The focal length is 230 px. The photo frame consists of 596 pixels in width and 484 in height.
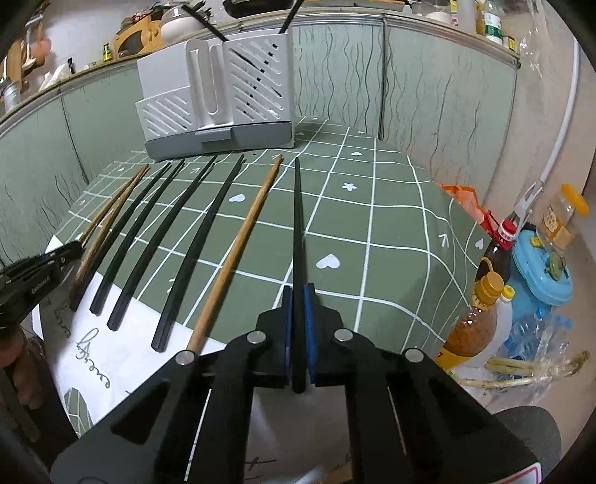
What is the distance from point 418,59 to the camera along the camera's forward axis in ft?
1.358

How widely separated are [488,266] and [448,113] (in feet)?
1.511

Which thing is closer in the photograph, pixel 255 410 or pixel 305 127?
pixel 255 410

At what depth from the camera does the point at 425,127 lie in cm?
54.5

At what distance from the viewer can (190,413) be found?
49 millimetres

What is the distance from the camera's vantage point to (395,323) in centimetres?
12.2

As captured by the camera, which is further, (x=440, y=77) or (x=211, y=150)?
(x=440, y=77)

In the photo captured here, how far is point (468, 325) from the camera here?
0.286 m

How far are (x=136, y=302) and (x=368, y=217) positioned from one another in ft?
0.637

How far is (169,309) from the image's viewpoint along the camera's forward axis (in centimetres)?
12.7

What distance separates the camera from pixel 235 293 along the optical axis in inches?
5.38

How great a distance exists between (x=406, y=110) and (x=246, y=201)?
0.596m

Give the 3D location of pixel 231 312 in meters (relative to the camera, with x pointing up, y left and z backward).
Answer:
(-0.044, 0.038, -0.127)

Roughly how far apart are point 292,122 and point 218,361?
293 millimetres

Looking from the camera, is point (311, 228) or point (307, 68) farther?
point (307, 68)

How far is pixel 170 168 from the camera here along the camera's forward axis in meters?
0.282

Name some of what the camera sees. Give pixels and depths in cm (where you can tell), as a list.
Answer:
- light wooden chopstick (239, 244): 16.4 cm
- blue container (540, 271)
- jar (566, 216)

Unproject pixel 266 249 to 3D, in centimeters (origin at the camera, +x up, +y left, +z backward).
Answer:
(-0.8, 2.1, -16.3)
